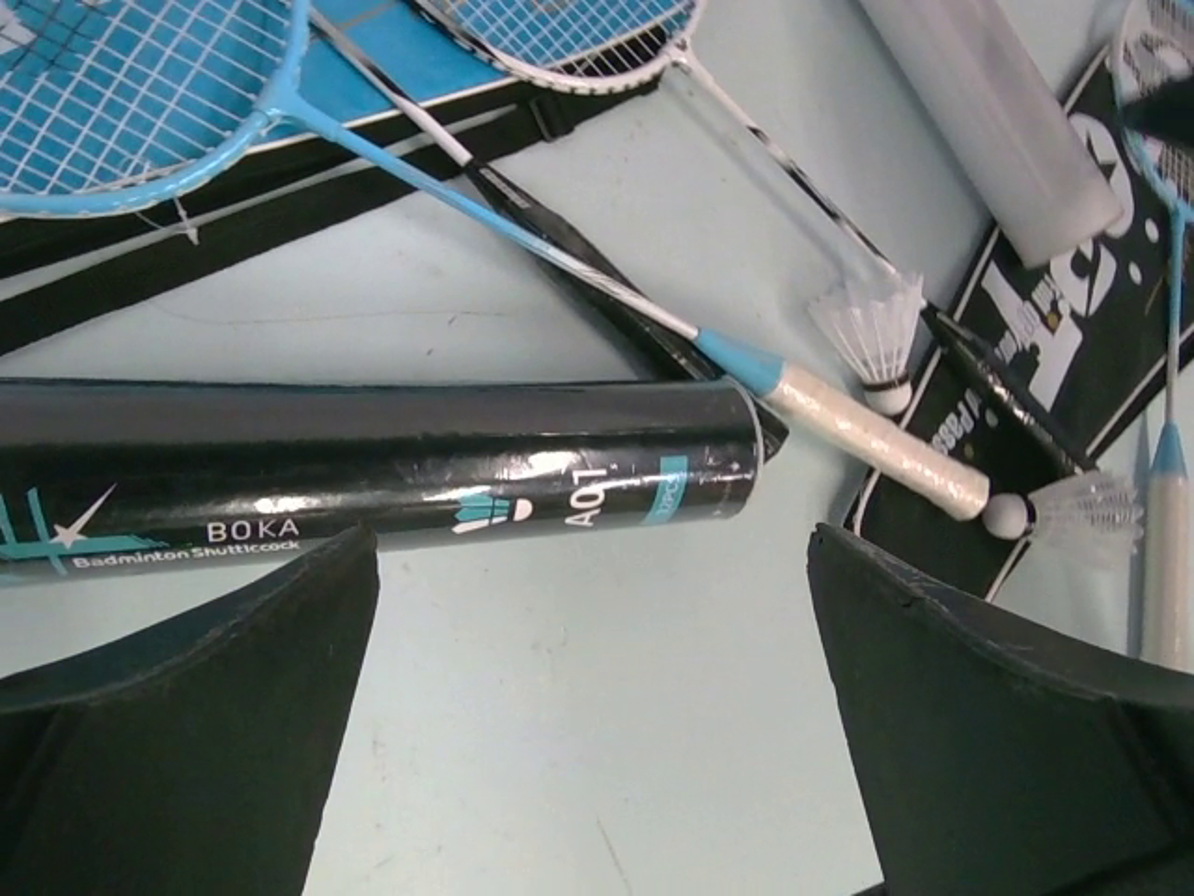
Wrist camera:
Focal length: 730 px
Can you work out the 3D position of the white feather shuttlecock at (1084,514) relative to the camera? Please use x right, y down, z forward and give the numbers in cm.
28.7, 3.6, 43.0
